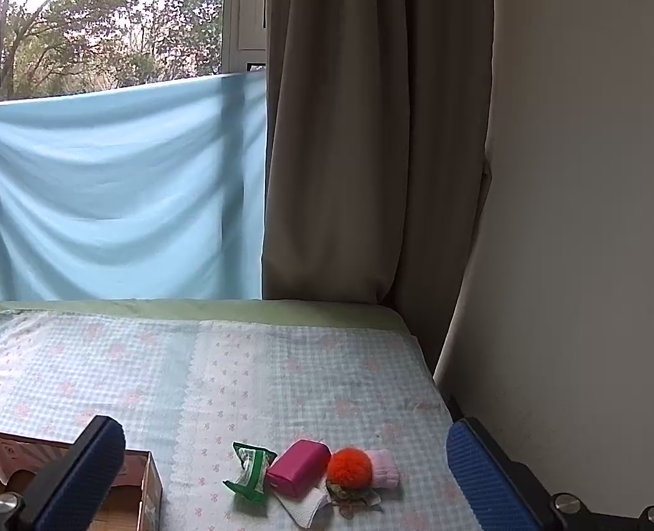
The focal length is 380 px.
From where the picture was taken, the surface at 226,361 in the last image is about 749 mm away.
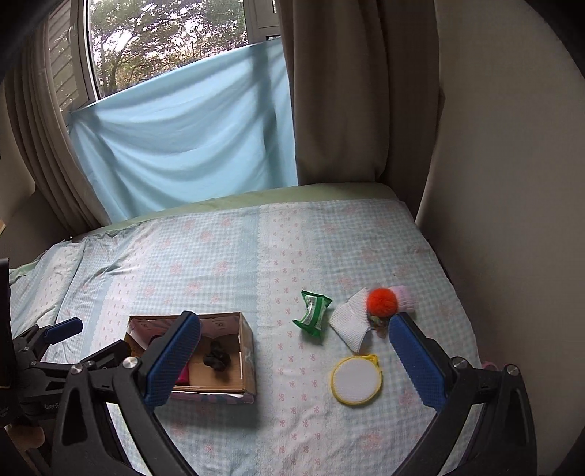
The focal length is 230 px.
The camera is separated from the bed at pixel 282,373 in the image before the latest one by 740 mm.
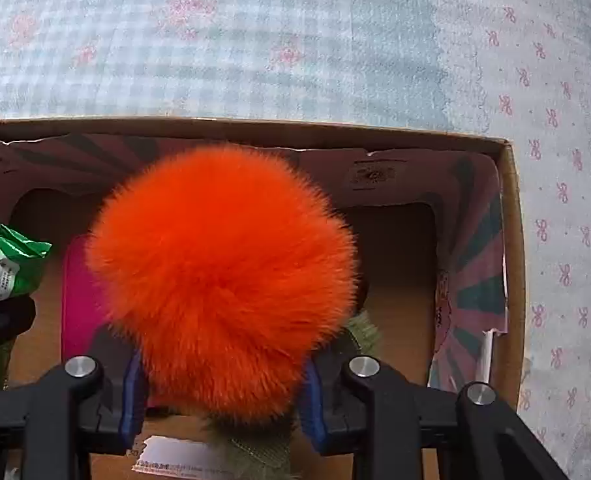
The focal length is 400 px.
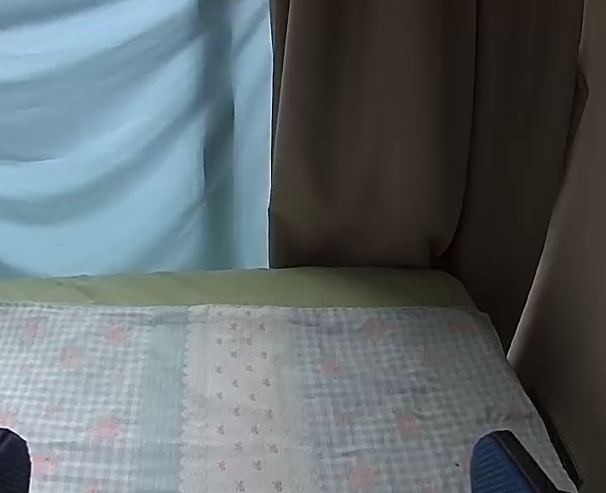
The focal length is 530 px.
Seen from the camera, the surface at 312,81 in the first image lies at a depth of 787 mm.
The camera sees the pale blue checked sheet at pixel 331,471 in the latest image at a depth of 591 mm.
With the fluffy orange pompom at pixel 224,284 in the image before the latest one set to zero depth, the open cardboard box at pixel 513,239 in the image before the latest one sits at 63 mm.
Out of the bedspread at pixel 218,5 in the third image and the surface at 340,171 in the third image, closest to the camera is the surface at 340,171 in the third image.
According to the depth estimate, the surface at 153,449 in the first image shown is 532 mm from the camera.
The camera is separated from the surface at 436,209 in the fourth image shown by 902 mm.
